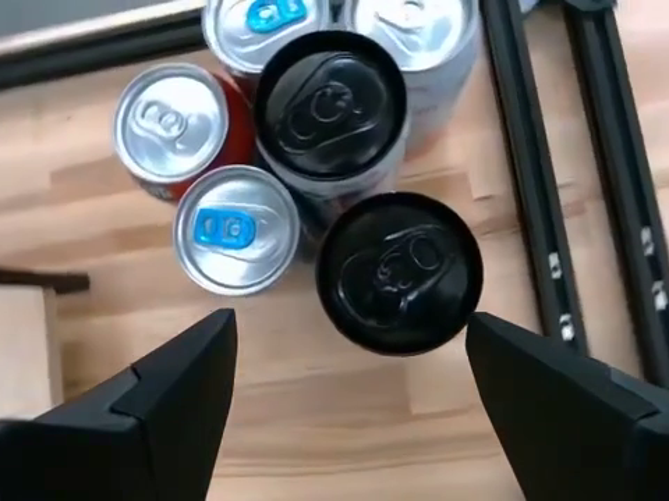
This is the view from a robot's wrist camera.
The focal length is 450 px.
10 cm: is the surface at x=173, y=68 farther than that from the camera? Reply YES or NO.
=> YES
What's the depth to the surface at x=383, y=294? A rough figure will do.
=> 15 cm
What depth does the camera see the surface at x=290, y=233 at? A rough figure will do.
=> 18 cm
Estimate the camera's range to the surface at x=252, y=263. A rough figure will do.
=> 18 cm
